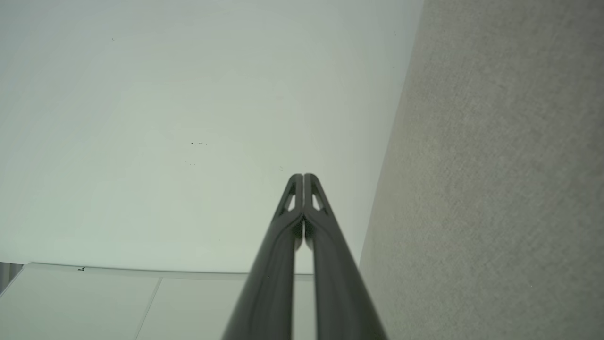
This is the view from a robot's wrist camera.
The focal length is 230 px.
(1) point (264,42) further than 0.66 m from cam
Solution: Nope.
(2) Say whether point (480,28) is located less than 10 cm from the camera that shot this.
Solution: Nope.
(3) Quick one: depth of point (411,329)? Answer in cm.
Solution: 30.1 cm.
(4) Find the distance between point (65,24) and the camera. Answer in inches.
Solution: 20.3 in.
